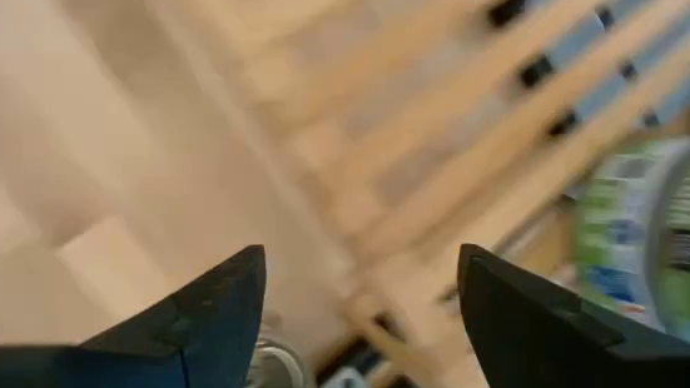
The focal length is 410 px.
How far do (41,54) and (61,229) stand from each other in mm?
112

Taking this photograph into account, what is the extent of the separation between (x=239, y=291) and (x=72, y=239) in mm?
235

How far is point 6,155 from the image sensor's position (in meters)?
0.240

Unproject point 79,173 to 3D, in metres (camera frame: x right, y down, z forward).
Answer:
(-0.173, -0.014, 0.255)

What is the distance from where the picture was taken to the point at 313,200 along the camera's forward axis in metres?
0.316

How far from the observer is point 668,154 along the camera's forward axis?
15.7 cm

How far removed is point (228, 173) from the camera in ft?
0.954

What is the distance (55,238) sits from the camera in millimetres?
251

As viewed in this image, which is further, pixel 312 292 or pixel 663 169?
pixel 312 292

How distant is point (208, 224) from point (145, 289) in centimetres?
6.1

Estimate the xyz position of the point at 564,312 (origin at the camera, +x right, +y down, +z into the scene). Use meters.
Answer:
(0.036, 0.020, 0.069)

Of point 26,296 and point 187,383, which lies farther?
point 26,296

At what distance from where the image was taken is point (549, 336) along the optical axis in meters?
0.071

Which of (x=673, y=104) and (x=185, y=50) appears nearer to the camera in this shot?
(x=673, y=104)

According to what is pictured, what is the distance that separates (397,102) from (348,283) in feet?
0.503

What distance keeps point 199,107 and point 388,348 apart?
236 mm

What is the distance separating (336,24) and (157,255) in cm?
21.7

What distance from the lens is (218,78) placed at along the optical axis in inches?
11.26

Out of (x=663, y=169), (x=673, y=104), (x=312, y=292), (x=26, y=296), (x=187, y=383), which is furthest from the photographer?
(x=312, y=292)

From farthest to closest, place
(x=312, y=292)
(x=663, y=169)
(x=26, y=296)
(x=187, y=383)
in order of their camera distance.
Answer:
(x=312, y=292) → (x=26, y=296) → (x=663, y=169) → (x=187, y=383)

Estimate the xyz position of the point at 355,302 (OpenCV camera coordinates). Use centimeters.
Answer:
(0.8, 8.8, 33.2)

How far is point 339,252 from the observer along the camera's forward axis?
0.326m

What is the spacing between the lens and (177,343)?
2.30 inches
